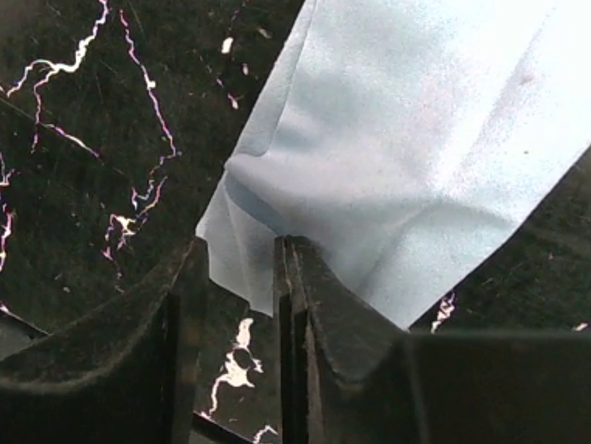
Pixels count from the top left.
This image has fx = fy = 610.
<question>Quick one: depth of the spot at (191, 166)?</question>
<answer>approx. 151 mm</answer>
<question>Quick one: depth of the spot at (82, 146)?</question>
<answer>approx. 157 mm</answer>
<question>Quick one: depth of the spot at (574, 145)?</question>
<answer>approx. 123 mm</answer>
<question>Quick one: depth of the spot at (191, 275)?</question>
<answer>approx. 118 mm</answer>
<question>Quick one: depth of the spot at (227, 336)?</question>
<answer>approx. 174 mm</answer>
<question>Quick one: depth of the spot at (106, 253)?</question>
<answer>approx. 173 mm</answer>
